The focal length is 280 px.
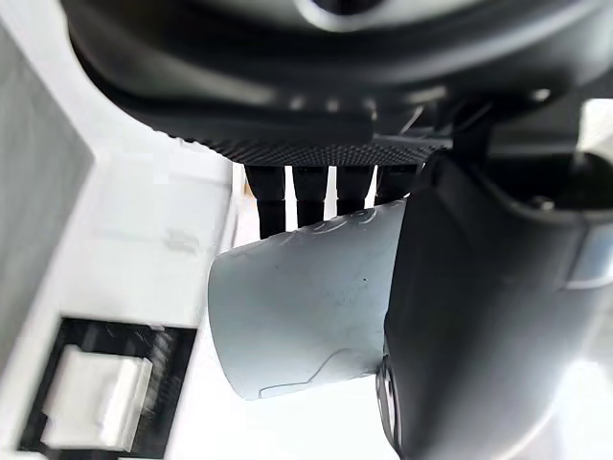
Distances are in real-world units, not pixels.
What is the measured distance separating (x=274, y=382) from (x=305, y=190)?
7.2cm

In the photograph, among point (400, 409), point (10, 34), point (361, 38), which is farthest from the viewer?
point (10, 34)

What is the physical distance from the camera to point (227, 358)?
0.299 feet

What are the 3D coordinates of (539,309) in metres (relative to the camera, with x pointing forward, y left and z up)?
(0.045, -0.034, -0.010)

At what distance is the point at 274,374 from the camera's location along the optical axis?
90 mm

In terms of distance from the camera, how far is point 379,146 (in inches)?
2.55

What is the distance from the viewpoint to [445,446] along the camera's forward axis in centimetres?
6.3

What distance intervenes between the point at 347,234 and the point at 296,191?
0.04m

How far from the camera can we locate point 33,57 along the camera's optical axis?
100.8 centimetres

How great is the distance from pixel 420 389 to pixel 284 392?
4.7cm

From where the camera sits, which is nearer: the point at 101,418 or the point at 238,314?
the point at 238,314

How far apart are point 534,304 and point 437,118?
1.36 inches

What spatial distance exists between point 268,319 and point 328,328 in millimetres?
18

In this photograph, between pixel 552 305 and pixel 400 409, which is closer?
pixel 552 305

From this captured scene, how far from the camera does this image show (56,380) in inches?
39.90

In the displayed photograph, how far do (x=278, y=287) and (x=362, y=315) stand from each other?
0.03 m

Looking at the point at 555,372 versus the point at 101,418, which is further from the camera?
the point at 101,418

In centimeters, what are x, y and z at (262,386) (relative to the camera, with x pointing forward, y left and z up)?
(9.2, 1.8, -4.6)

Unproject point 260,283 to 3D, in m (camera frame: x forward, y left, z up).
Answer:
(0.091, 0.019, -0.012)

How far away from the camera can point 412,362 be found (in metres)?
0.06

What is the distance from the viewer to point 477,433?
0.06m

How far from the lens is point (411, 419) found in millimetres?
68

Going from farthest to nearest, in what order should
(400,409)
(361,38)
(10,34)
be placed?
(10,34)
(400,409)
(361,38)
